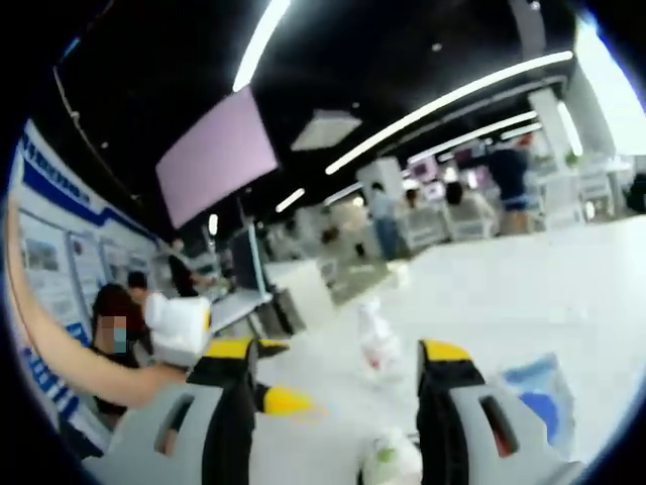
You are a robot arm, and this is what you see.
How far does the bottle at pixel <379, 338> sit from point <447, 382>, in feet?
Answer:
0.8
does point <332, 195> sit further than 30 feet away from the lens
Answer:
no
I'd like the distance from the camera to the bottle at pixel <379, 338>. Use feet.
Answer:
0.9
